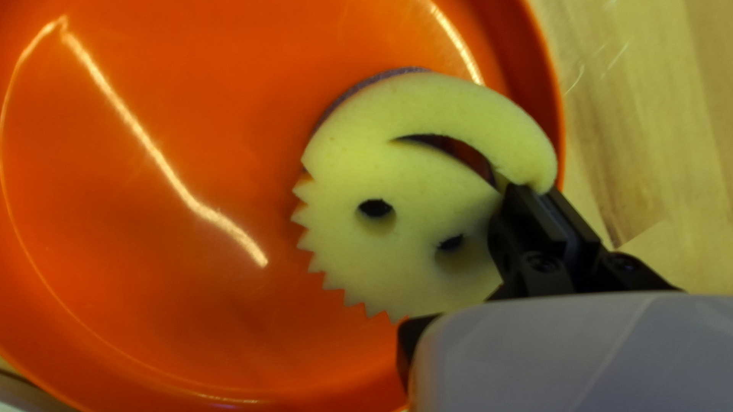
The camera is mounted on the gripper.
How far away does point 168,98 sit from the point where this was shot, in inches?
Roughly 6.4 in from the viewpoint.
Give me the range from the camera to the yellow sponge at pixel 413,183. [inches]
Roughly 5.8 in from the viewpoint.
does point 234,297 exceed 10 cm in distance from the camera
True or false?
true
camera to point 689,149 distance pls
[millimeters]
It's 216 mm away.
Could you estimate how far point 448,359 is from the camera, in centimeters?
Looks like 6.9 cm.
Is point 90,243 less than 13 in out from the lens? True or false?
true
